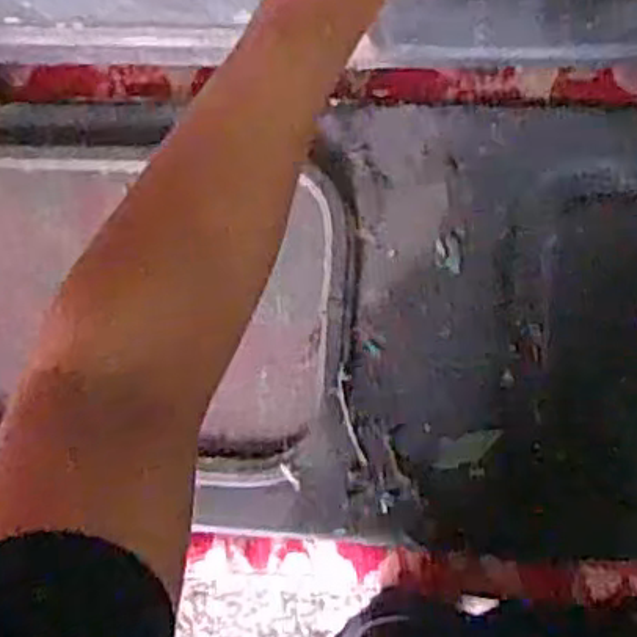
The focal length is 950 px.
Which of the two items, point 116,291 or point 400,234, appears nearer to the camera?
point 116,291

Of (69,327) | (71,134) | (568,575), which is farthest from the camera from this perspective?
(71,134)

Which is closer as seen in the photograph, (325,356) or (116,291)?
(116,291)

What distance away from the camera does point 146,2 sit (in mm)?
693

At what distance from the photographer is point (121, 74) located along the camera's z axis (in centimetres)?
83.1

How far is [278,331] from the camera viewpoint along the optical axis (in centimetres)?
75.7

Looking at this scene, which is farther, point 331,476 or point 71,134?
point 71,134

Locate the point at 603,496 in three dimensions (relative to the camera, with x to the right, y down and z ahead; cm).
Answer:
(22.4, 14.0, 73.2)

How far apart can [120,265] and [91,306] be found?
0.87 inches

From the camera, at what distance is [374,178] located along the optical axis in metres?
0.764

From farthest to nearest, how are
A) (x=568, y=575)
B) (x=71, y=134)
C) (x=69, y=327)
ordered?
(x=71, y=134) > (x=568, y=575) > (x=69, y=327)

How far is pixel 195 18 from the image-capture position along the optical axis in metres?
0.719

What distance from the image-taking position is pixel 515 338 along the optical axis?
748 millimetres

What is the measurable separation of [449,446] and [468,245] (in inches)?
6.30

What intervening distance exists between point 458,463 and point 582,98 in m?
0.307

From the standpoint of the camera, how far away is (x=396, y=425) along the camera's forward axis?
0.745m

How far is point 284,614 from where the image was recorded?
56.00 inches

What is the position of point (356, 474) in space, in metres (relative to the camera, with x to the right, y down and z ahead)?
(0.031, 0.122, 0.744)

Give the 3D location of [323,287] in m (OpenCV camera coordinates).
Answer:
(0.005, -0.024, 0.759)

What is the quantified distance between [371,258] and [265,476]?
0.628ft

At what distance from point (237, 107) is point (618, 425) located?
447 millimetres

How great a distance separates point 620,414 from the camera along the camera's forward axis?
2.415 feet

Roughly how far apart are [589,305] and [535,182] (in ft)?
0.349
